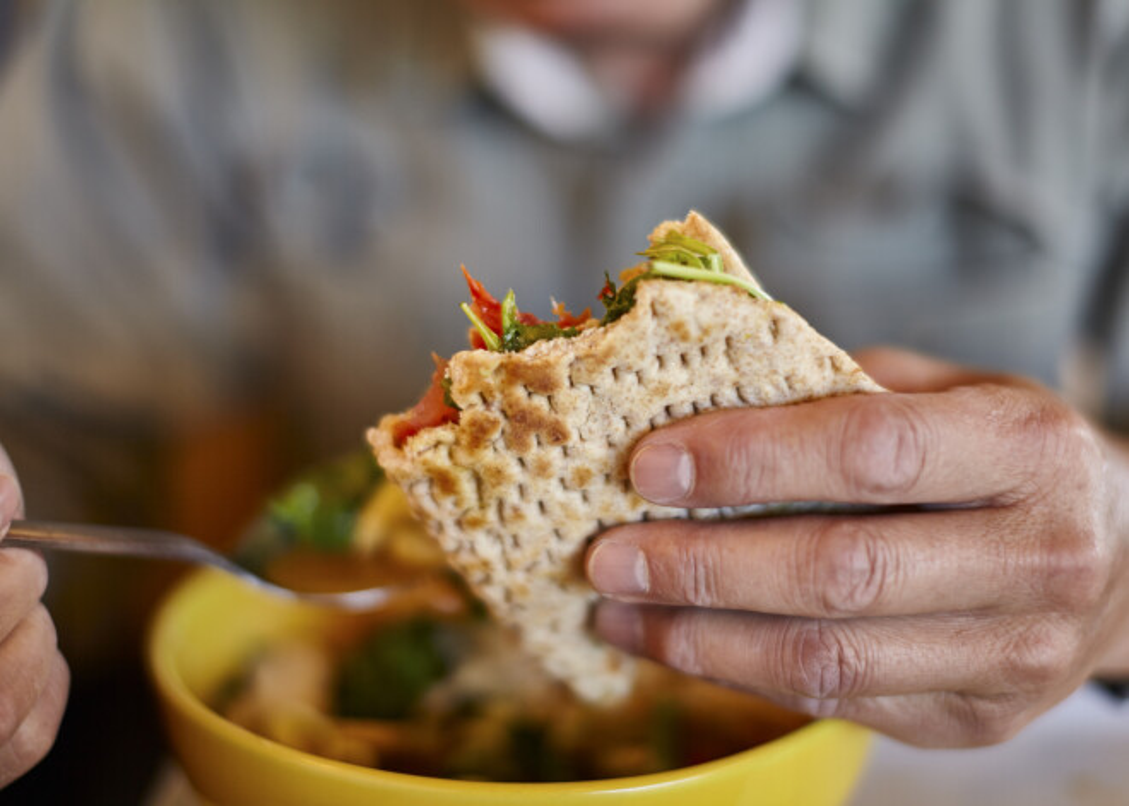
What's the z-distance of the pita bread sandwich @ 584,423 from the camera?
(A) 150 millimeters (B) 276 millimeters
(B)
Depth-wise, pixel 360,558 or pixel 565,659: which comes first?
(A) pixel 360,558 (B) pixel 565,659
(B)
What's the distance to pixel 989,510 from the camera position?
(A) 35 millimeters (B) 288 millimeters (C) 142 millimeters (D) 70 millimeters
(B)
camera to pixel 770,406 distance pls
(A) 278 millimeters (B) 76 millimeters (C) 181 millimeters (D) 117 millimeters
(A)
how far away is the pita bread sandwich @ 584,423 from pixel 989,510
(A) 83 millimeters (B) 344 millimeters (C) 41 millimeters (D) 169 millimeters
(A)
